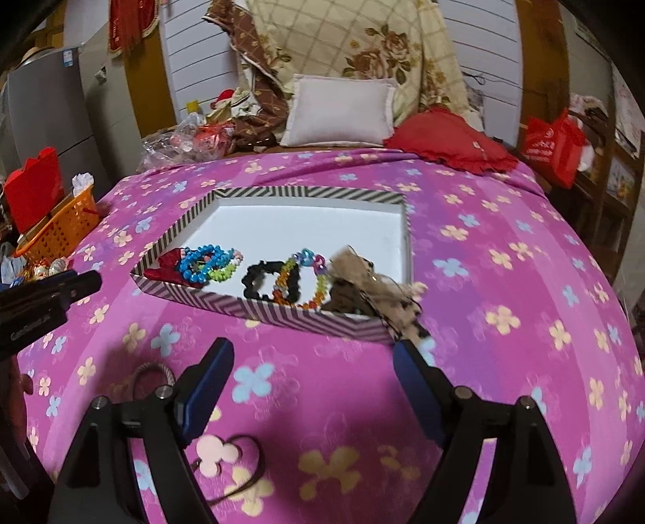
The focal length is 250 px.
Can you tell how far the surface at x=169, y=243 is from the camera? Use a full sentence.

In this image, the depth of the surface at x=169, y=243 is roughly 32.2 centimetres.

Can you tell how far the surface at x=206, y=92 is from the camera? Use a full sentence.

In this image, the depth of the surface at x=206, y=92 is roughly 90.5 centimetres.

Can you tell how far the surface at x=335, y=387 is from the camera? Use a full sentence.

In this image, the depth of the surface at x=335, y=387 is roughly 18.1 centimetres.

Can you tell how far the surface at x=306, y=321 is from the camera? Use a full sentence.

In this image, the depth of the surface at x=306, y=321 is roughly 20.5 centimetres.

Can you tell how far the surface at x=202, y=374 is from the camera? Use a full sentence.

In this image, the depth of the surface at x=202, y=374 is roughly 8.2 centimetres.

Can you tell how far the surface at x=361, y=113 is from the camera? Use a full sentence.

In this image, the depth of the surface at x=361, y=113 is roughly 72.9 centimetres.

